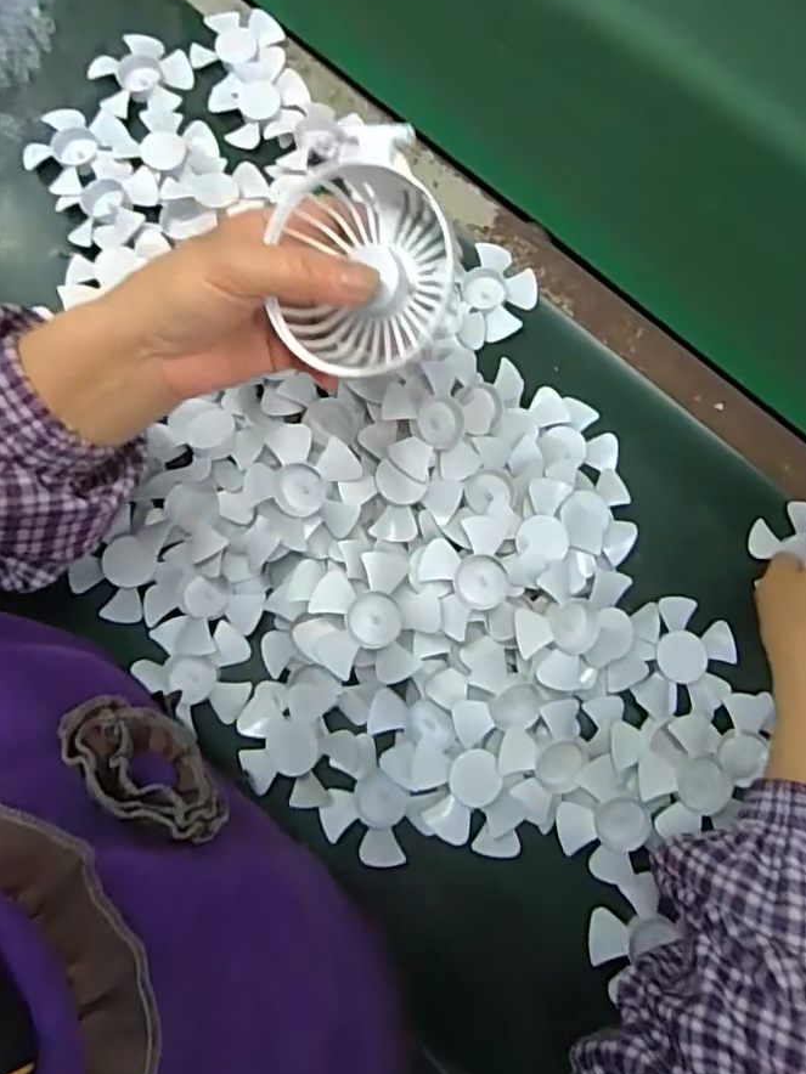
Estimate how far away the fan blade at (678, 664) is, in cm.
43.0
